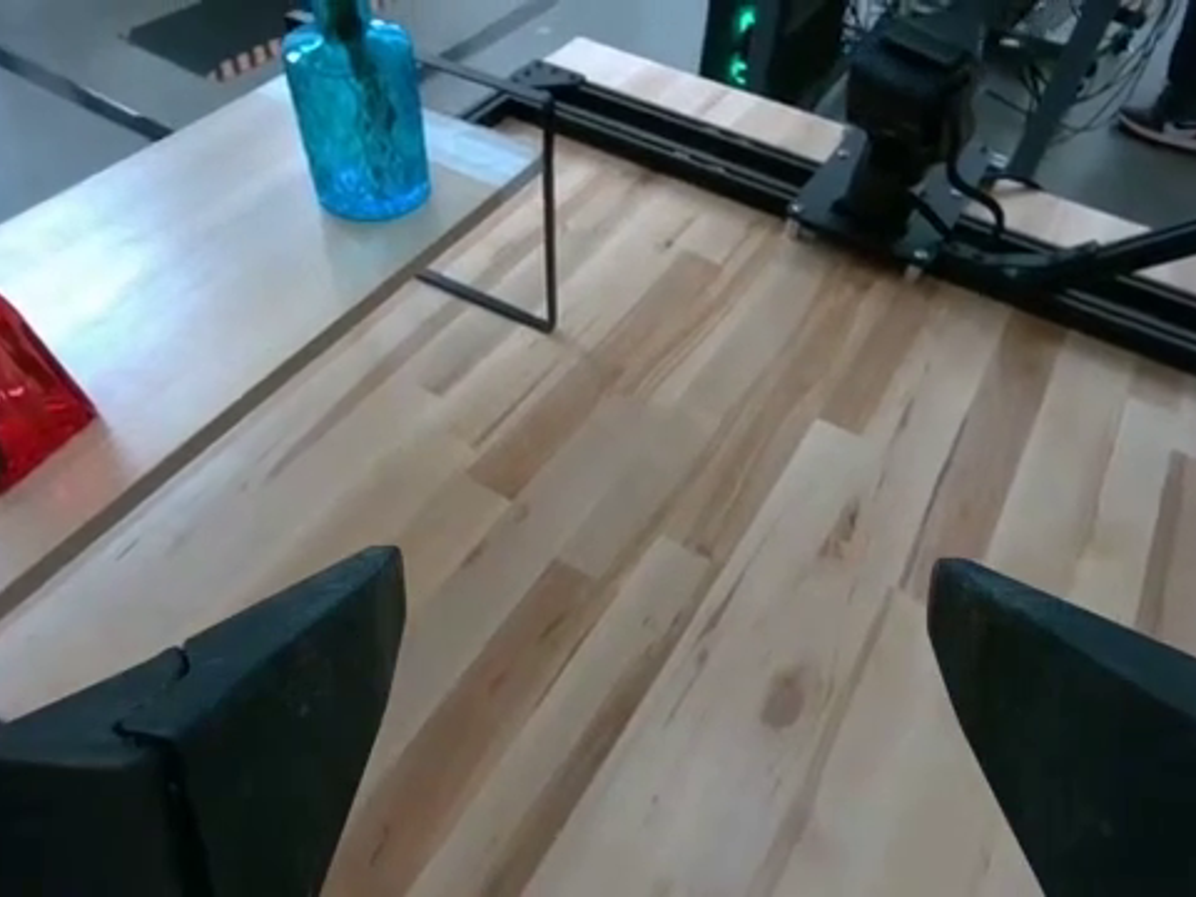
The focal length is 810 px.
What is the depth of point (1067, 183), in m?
2.264
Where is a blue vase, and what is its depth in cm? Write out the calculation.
Location: (347, 51)
Endpoints: (298, 117), (418, 100)
Apparent span = √((418 - 298)² + (117 - 100)²) = 121 px
Physical span ≈ 6.1 cm
Depth = focal length × physical span / apparent span = 810 × 6.1 / 121 = 40.8 cm
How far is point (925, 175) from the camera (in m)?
0.653
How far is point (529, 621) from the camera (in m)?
0.455
